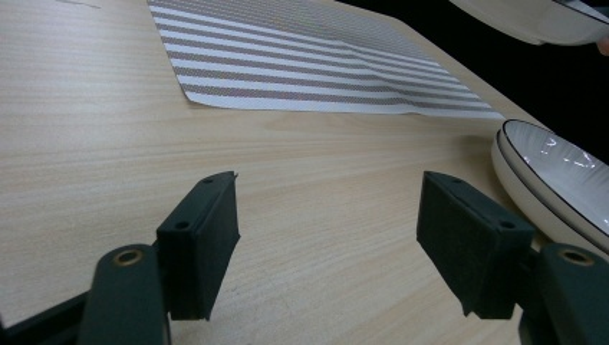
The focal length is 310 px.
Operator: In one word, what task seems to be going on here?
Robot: Stacking
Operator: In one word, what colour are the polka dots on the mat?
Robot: Striped
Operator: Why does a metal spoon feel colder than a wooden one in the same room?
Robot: Metal conducts heat away from your hand faster than wood does.
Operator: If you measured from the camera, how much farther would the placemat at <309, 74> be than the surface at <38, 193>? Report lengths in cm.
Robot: 17.4 centimetres.
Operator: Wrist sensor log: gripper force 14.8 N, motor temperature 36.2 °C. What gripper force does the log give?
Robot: 14.8 N
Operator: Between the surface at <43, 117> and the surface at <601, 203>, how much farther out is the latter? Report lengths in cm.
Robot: 15.8 centimetres.
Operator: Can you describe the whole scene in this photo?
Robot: A dark two-fingered gripper is open over a light wooden tabletop. A striped grey and white mat lies towards the back, and stacked white dishes with dark rims sit on the right. Another pale dish is partly visible at the top right corner.
